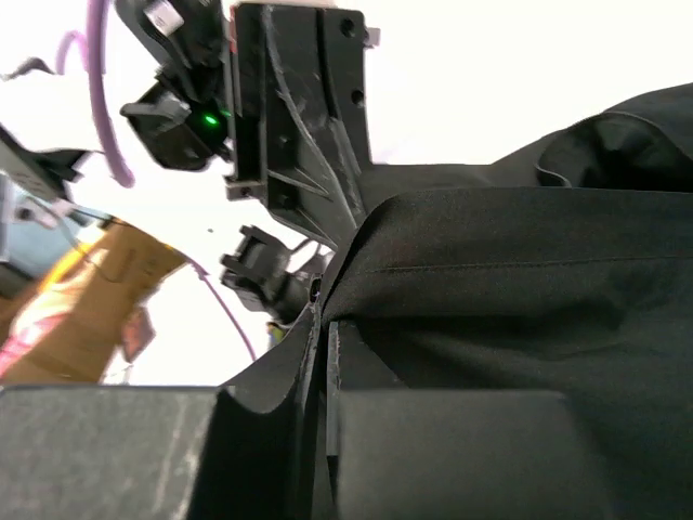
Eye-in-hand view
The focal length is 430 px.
[INFO] the jacket located at (x=520, y=271) camera range: 149 millimetres.
[INFO] Distance (the jacket located at (x=520, y=271), point (x=419, y=346)): 45 millimetres.
[INFO] point (x=626, y=254) camera distance: 166 millimetres.
[INFO] farther object (point (x=336, y=285) | point (x=208, y=310)): Point (x=208, y=310).
[INFO] farthest of point (x=316, y=204) and point (x=605, y=247): Point (x=316, y=204).
[INFO] point (x=419, y=346) distance from viewpoint: 141 millimetres.
[INFO] depth reading for point (x=439, y=222): 142 millimetres.
